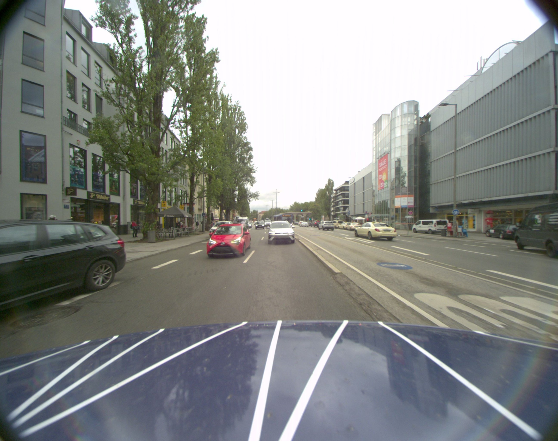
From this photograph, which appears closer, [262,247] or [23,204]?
[262,247]

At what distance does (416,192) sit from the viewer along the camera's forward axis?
3519cm

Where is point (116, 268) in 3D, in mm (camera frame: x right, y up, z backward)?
(-4255, -1194, -5092)

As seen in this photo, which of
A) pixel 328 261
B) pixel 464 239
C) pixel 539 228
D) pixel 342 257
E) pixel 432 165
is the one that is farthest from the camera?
pixel 432 165

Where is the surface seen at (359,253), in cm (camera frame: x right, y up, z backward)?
(401, -153, -989)

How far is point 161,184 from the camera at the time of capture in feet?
45.4

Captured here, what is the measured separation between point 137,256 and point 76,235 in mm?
5907

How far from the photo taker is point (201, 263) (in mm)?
8155

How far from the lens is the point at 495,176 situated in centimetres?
2350

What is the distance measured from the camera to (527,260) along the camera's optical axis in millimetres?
9362

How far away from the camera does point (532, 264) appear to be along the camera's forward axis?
8.34 meters

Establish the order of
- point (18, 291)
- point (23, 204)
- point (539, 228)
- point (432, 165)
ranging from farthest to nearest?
point (432, 165)
point (23, 204)
point (539, 228)
point (18, 291)

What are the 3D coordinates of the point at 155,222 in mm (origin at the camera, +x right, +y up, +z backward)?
(-9712, 19, -15266)

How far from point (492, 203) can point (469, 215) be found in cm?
639

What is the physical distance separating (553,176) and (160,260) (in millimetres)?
32860

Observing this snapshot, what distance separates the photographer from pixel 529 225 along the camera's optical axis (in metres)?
10.8

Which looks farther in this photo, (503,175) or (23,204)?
(503,175)

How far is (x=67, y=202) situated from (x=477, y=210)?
46.0 meters

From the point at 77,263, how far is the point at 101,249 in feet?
2.57

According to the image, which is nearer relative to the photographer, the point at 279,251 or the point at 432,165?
the point at 279,251

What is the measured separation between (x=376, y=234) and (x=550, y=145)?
19699 mm

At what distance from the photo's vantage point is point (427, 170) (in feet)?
121

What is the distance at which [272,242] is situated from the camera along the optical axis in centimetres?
1233
